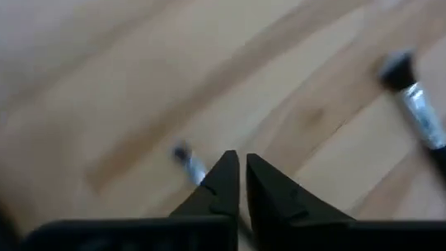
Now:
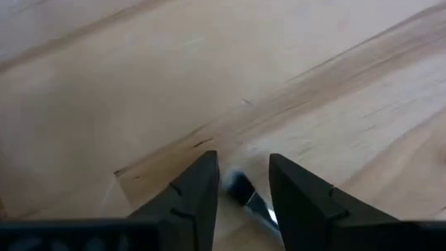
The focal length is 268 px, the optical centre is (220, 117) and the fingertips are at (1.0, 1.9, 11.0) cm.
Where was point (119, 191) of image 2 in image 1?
[87, 182]
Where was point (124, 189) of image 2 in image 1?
[89, 180]
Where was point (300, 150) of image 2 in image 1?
[218, 123]
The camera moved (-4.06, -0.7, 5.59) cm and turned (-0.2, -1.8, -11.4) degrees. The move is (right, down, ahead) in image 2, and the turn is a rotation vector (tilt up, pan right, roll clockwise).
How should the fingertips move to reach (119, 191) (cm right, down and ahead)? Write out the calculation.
Same point in image 1: (87, 182)
Lens distortion: small
Corrected for the turn = (87, 182) rotated by (0.2, 1.8, 11.4) degrees = (87, 154)
Shift in y = 154 - 191 = -37 px
Pixels from centre = 154 - 117 = 37 px
Depth = (focal length × move down - pixels from centre × move ahead) / shift = (268 × (-0.7) - 37 × 5.59) / (-37) = (-187.6 - 206.83) / (-37) = -394.43 / (-37) = 10.7 cm
Right of the camera = (x - centre x) × depth / focal length = (119 - 220) × 10.7 / 268 = -4.0 cm
Down from the camera = (y - centre y) × depth / focal length = (191 - 117) × 10.7 / 268 = 3.0 cm
Offset = (right, down, depth) - fingertips = (-4.0, 3.0, 10.7) - (1.0, 1.9, 11.0) = (-5.0, 1.1, -0.3) cm
Between the fingers? no
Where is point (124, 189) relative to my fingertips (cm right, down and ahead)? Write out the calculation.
Same point in image 1: (89, 180)
Lens distortion: small
Corrected for the turn = (89, 180) rotated by (0.2, 1.8, 11.4) degrees = (90, 152)
Shift in y = 152 - 189 = -37 px
Pixels from centre = 152 - 117 = 35 px
Depth = (focal length × move down - pixels from centre × move ahead) / shift = (268 × (-0.7) - 35 × 5.59) / (-37) = (-187.6 - 195.65) / (-37) = -383.25 / (-37) = 10.4 cm
Right of the camera = (x - centre x) × depth / focal length = (124 - 220) × 10.4 / 268 = -3.7 cm
Down from the camera = (y - centre y) × depth / focal length = (189 - 117) × 10.4 / 268 = 2.8 cm
Offset = (right, down, depth) - fingertips = (-3.7, 2.8, 10.4) - (1.0, 1.9, 11.0) = (-4.7, 0.9, -0.6) cm
Between the fingers? maybe
